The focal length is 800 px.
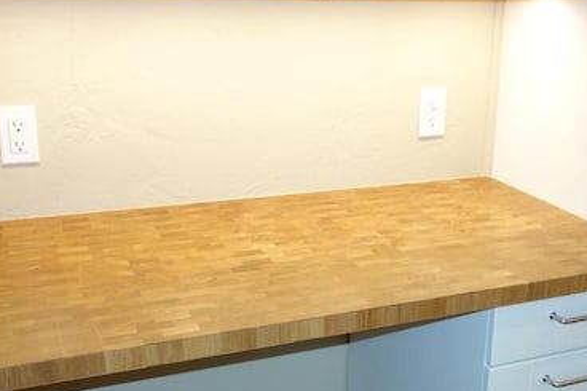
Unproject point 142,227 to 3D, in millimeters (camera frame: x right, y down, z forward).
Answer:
(-307, 66, 1672)

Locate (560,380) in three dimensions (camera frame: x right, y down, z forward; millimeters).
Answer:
(513, 356, 1480)

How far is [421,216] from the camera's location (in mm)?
1745

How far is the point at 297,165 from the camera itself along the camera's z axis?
1868mm

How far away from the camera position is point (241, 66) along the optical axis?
1756 mm

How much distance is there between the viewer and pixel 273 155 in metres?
1.84

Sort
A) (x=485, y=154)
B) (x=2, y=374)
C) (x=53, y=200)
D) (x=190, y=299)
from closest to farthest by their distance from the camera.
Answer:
(x=2, y=374)
(x=190, y=299)
(x=53, y=200)
(x=485, y=154)

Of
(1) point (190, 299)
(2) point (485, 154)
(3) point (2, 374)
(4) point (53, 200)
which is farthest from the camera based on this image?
(2) point (485, 154)

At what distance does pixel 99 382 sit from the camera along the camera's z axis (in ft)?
5.89

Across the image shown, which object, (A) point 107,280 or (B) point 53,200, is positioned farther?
(B) point 53,200

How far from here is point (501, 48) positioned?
6.39 ft

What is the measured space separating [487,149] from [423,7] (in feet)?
1.34

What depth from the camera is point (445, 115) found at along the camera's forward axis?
6.44 ft

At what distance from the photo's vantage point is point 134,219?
1.72 m

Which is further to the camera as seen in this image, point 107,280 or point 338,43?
point 338,43

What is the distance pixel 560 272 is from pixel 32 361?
0.90m

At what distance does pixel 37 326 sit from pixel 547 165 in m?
1.17

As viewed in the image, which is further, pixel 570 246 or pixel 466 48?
pixel 466 48

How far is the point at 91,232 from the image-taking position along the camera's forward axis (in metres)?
1.65

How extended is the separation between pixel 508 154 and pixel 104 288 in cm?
107

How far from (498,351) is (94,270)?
29.2 inches

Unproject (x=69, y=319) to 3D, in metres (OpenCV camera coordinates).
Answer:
(-0.35, 0.19, 1.27)

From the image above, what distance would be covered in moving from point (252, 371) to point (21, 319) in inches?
30.5
